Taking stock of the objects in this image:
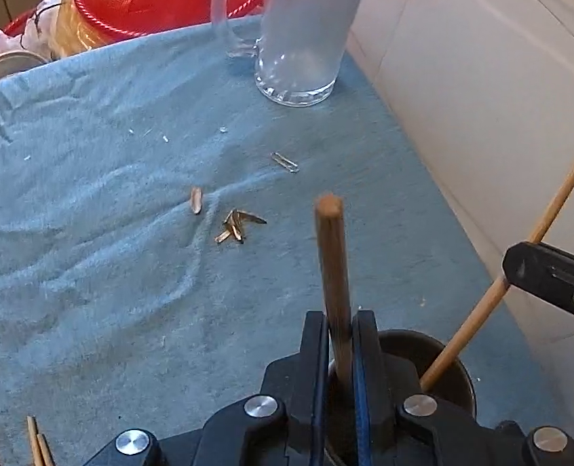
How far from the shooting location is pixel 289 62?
0.340 m

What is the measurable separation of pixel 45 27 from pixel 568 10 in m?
0.779

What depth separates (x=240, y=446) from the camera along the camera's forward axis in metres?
0.069

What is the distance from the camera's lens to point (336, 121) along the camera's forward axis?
0.377 meters

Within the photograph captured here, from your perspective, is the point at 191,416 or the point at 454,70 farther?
the point at 454,70

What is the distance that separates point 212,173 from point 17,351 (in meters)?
0.210

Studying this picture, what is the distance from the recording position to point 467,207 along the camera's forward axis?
1.625 feet

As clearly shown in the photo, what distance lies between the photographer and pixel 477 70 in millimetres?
396

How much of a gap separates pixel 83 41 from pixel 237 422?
0.659 metres

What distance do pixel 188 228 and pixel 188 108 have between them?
4.78 inches

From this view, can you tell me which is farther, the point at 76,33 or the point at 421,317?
the point at 76,33

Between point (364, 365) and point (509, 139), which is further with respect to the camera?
point (509, 139)

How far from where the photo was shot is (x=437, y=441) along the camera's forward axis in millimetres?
68

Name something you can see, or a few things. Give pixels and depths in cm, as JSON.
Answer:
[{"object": "cup", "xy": [450, 375], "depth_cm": 19.1}]

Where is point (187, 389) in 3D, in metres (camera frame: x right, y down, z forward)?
(-0.069, 0.104, 0.262)

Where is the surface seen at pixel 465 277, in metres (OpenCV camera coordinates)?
(0.148, 0.039, 0.325)

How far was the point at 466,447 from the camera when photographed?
64 mm

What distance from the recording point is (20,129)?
0.328 metres
